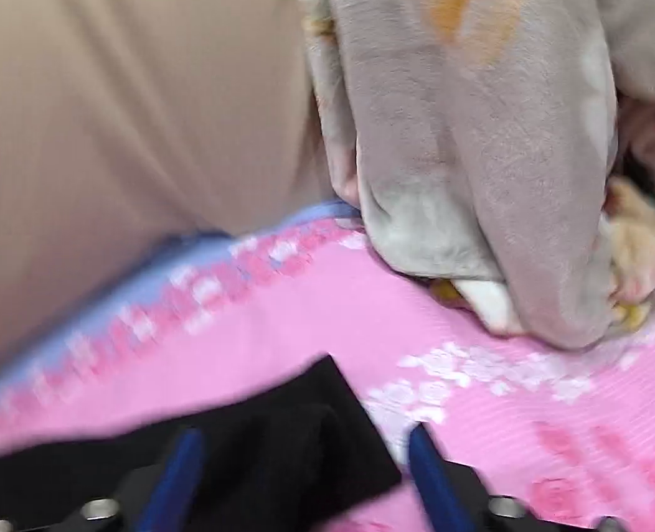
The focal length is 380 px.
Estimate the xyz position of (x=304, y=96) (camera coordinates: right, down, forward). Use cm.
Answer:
(-2.4, -20.1, 42.5)

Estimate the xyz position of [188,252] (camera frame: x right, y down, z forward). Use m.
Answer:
(-0.197, -0.023, 0.528)

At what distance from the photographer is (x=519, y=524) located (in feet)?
0.20

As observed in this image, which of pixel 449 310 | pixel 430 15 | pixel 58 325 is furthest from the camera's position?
pixel 58 325

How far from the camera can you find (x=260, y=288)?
40.0 cm

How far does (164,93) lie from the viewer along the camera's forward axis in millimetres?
379

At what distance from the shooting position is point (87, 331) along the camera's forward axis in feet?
1.54

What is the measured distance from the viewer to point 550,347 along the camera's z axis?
0.27 metres

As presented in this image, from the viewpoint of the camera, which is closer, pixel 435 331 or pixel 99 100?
pixel 435 331

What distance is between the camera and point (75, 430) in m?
0.31

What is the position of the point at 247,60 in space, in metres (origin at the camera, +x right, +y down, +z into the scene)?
(-0.084, -0.236, 0.385)

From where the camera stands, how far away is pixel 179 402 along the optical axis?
0.30 meters

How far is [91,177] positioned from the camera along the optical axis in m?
0.41

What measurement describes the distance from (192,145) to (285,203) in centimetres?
14.2

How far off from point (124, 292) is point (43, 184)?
0.674 ft

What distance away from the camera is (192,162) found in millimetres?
431

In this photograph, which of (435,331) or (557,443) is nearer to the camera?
(557,443)

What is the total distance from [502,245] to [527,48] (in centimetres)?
14.8

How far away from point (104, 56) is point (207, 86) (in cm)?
12.8

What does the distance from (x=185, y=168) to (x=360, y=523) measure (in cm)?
41.1

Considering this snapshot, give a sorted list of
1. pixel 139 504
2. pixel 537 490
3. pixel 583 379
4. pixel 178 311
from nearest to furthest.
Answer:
pixel 139 504, pixel 537 490, pixel 583 379, pixel 178 311

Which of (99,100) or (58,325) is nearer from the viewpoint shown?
(99,100)

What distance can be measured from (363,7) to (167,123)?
26.7cm
